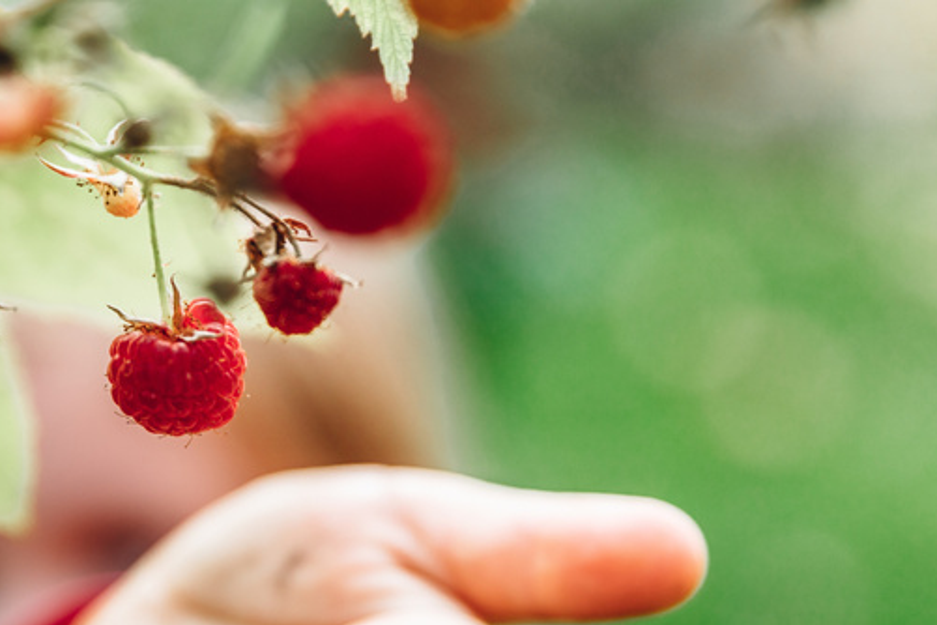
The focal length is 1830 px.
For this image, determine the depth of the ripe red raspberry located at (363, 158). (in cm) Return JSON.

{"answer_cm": 19.4}

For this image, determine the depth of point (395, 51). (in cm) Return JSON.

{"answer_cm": 18.2}

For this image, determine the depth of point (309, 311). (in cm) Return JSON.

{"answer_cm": 20.3}

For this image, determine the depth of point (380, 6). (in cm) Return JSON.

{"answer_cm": 18.2}

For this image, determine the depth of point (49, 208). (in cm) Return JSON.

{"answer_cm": 26.8}

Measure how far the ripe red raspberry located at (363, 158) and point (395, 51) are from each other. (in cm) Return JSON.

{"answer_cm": 1.5}

